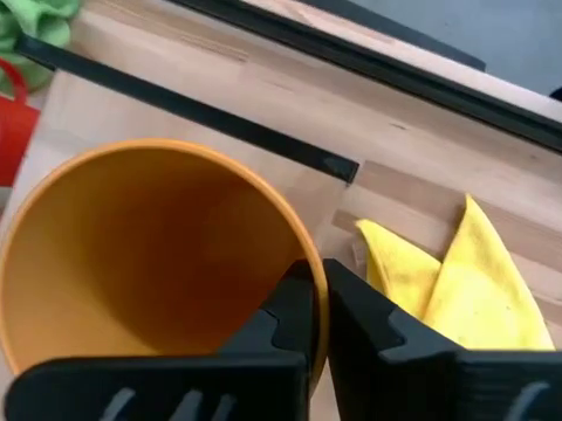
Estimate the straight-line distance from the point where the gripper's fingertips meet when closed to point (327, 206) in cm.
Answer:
11.3

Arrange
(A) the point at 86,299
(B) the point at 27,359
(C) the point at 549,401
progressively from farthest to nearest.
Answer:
(A) the point at 86,299 > (B) the point at 27,359 > (C) the point at 549,401

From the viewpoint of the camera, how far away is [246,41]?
372mm

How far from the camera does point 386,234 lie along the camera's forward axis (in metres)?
0.343

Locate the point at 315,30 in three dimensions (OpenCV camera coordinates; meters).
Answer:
(0.032, -0.168, 0.353)

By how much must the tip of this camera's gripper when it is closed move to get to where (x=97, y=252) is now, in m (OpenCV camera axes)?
(-0.070, -0.005, 0.013)

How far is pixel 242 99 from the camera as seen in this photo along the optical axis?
37.3 cm

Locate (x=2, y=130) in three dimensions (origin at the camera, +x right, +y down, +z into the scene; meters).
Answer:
(-0.239, -0.069, 0.324)

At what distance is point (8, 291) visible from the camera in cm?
9.4

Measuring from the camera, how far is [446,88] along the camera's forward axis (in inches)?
13.36

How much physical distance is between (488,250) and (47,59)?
0.366 metres

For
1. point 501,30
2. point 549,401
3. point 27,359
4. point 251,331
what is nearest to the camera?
point 549,401

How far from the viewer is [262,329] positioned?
65 millimetres

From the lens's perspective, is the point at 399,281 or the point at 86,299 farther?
the point at 399,281

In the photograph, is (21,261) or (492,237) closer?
(21,261)

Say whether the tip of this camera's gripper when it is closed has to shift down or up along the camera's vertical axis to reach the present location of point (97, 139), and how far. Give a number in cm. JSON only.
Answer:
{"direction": "up", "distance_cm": 6.2}

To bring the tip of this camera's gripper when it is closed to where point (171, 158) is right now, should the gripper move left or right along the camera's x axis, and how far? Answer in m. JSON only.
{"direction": "left", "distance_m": 0.041}

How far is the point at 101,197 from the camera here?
109 mm

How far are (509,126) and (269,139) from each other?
0.256 meters

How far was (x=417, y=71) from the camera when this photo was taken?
33.8 centimetres

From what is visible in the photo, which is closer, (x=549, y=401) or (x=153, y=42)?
(x=549, y=401)

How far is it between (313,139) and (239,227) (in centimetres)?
23.4

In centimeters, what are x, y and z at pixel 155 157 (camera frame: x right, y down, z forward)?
(-3.3, -1.4, 9.9)

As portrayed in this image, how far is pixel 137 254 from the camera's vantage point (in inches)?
5.38

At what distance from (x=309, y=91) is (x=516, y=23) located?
93.8cm

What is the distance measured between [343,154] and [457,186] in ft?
0.357

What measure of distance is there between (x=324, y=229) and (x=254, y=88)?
0.205m
